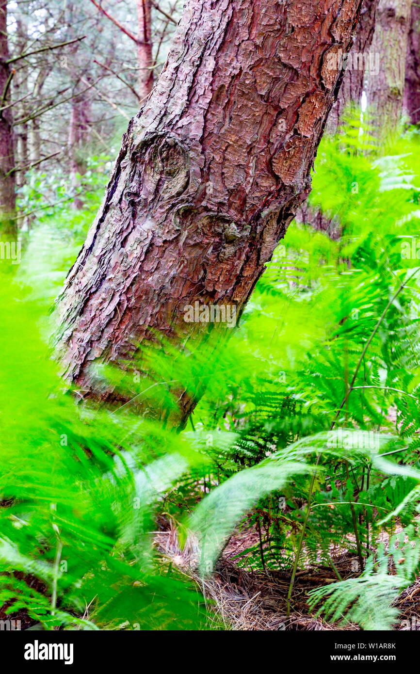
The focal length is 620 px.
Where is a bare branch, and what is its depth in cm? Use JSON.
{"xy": [44, 49], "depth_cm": 329.7}
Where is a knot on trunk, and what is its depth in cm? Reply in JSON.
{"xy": [163, 166], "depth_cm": 138.9}
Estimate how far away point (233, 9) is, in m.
1.342
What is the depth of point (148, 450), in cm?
132.0
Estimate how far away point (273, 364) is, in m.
1.475
